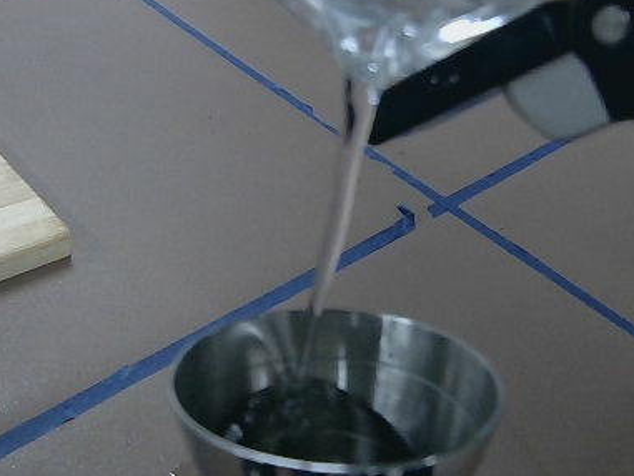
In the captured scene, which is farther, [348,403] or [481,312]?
[481,312]

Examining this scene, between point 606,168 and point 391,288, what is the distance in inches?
10.32

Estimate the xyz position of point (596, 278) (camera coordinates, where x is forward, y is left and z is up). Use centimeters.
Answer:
(50.5, -17.6, -2.6)

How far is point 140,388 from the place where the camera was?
0.360m

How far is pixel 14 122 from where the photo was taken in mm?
499

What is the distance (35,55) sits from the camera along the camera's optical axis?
1.875 ft

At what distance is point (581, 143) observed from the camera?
646mm

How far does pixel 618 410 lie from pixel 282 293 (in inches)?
7.33

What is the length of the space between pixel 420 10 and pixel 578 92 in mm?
27

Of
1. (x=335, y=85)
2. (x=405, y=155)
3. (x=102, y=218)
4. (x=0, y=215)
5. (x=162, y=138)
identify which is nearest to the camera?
(x=0, y=215)

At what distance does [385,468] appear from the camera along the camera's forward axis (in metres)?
0.099

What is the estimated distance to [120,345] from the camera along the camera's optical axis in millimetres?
376

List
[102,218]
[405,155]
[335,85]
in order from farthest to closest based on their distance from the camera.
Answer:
[335,85], [405,155], [102,218]

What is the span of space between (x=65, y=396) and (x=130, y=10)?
1.386 feet

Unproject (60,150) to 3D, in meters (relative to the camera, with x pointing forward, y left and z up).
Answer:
(0.486, 0.165, 0.056)

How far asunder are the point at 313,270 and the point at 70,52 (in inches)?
11.20

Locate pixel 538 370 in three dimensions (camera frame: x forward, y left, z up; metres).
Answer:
(0.428, -0.119, -0.071)

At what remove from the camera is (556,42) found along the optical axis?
117 millimetres

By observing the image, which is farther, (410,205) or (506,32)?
(410,205)

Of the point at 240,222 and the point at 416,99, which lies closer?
the point at 416,99

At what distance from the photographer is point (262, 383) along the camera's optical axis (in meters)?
0.138

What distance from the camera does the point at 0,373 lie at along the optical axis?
347 mm

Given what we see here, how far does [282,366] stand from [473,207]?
1.368 feet
